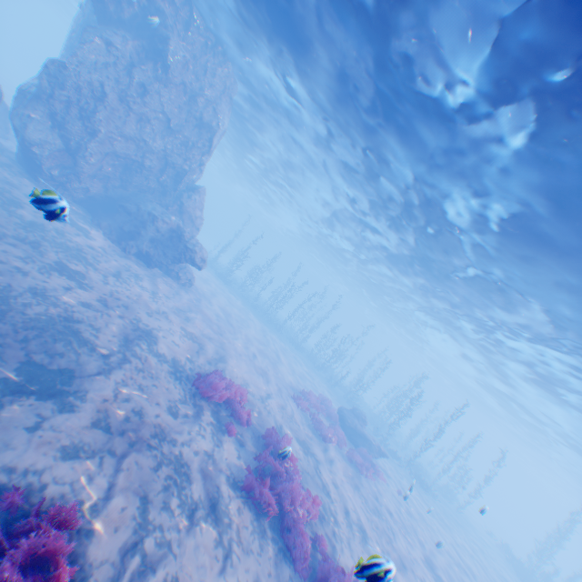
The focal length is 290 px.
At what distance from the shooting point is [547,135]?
800cm

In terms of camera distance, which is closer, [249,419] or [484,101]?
[484,101]

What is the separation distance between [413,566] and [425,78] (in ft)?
59.5

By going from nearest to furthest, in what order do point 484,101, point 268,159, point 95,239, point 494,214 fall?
point 484,101 → point 494,214 → point 95,239 → point 268,159

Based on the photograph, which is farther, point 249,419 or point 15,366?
point 249,419

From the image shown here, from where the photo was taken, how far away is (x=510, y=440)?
58219 mm

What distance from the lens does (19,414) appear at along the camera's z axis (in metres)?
5.41

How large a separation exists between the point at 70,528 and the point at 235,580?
3.23 metres

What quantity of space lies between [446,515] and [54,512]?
1174 inches

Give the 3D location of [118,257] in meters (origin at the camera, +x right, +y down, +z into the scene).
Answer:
(-8.79, -1.69, 14.85)

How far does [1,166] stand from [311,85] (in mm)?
14659

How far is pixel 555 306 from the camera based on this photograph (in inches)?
540

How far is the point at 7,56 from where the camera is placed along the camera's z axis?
60.7 m

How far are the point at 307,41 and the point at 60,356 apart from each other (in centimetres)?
1422

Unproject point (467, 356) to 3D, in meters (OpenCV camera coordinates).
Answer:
(19.54, 7.29, 32.16)

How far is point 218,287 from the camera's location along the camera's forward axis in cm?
2917

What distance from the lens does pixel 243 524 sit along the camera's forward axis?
270 inches

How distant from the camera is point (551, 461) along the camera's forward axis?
44.1m

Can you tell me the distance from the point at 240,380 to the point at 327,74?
14.3 m

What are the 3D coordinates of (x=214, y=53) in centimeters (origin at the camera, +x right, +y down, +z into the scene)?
(-470, -1454, 1780)

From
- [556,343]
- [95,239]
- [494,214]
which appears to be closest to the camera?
[494,214]

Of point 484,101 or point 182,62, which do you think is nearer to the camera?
point 484,101

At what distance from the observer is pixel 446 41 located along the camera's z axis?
7988 mm
